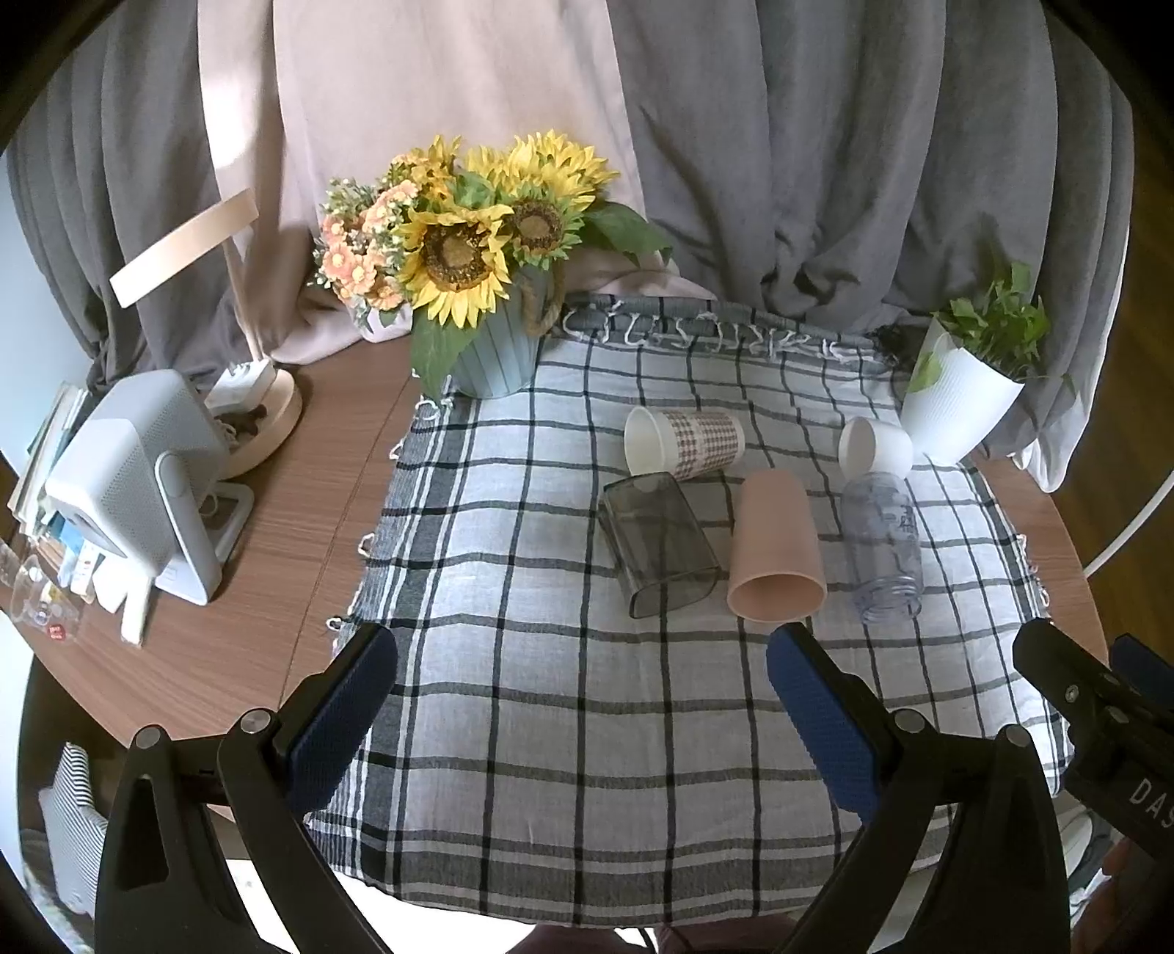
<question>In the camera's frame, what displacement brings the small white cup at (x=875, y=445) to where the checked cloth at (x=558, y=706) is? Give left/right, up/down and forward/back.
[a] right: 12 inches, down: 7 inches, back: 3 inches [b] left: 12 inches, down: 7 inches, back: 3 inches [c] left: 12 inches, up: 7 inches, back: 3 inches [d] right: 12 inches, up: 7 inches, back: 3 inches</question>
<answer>b</answer>
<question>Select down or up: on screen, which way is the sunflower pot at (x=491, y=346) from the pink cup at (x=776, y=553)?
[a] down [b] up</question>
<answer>b</answer>
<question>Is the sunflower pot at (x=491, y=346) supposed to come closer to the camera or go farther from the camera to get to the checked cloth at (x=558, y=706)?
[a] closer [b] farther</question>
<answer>a</answer>
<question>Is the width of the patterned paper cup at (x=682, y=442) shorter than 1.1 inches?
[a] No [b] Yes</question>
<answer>a</answer>
